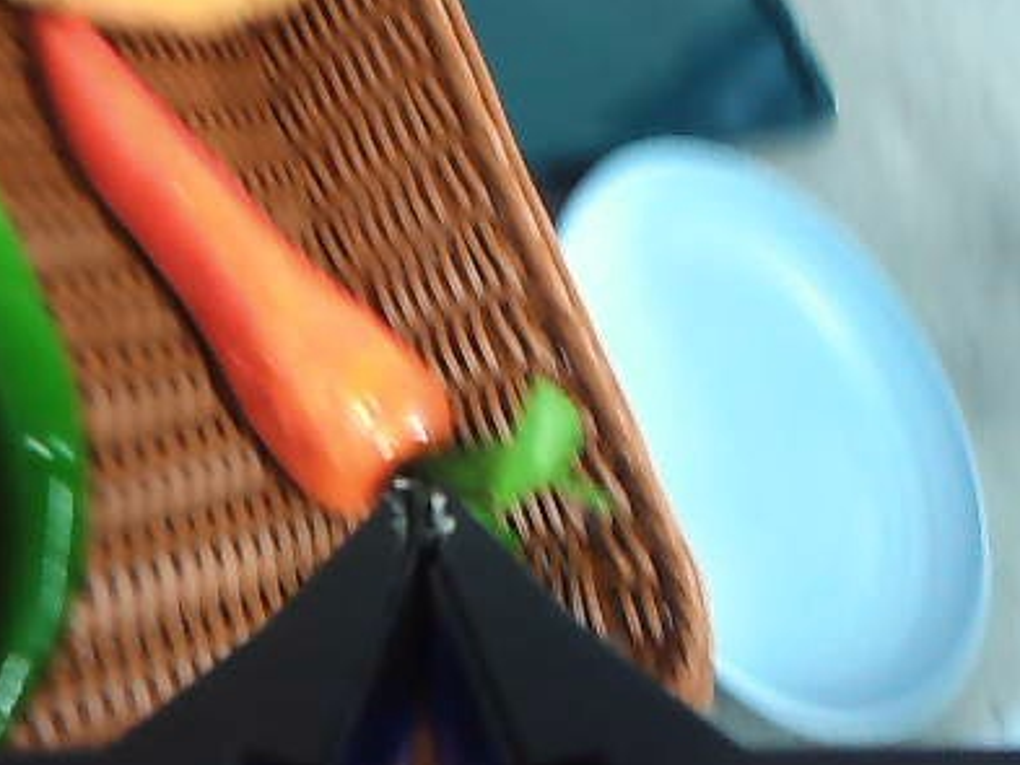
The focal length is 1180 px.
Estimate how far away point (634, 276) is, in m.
0.418
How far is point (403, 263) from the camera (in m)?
0.317
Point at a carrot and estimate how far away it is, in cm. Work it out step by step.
Location: (330, 387)
Edge pixels: (58, 118), (401, 464)
Size in pixels = √((401 - 58)² + (464 - 118)²) = 487 px
Real size ≈ 11.7 cm
Distance = focal length × real size / size in pixels = 1180 × 11.7 / 487 = 28.3 cm
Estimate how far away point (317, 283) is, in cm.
28.0
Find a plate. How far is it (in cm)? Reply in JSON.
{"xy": [785, 387], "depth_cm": 43.7}
